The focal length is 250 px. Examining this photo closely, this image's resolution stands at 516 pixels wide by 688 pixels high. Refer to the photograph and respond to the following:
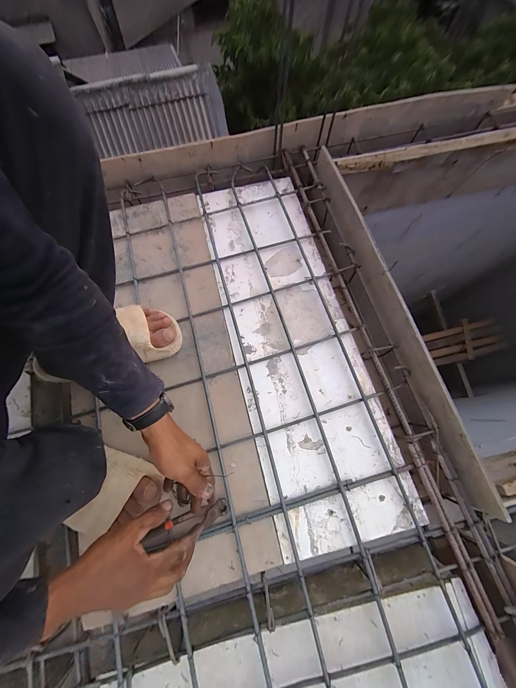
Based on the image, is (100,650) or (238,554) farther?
(100,650)

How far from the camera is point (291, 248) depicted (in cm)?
62.3

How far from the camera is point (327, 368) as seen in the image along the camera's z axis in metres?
0.542

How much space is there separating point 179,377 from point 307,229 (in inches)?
18.93

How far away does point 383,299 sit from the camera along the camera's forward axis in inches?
22.08

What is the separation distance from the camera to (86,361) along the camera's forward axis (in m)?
0.293

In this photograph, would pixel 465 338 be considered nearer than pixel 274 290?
No

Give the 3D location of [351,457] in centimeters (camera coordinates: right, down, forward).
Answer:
(18.3, 22.0, 49.2)

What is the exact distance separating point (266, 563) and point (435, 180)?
44.12 inches

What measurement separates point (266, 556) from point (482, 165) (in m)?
1.183

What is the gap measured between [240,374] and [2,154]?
0.439 meters

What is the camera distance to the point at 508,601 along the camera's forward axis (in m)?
0.415

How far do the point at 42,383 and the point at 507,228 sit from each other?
6.602 feet

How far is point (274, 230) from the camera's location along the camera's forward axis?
0.637 m

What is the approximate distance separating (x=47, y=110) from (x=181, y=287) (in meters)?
0.383

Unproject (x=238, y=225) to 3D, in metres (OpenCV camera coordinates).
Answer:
(-0.051, -0.309, 0.645)

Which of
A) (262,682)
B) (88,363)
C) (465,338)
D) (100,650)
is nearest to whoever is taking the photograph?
(88,363)

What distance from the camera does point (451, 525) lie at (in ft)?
1.473

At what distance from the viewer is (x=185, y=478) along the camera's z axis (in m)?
0.359

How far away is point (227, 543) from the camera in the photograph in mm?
466

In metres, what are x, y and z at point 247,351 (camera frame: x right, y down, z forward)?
(-0.023, 0.015, 0.557)

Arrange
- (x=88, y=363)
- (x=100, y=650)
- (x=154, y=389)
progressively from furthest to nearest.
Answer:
1. (x=100, y=650)
2. (x=154, y=389)
3. (x=88, y=363)

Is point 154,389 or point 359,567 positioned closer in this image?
point 154,389
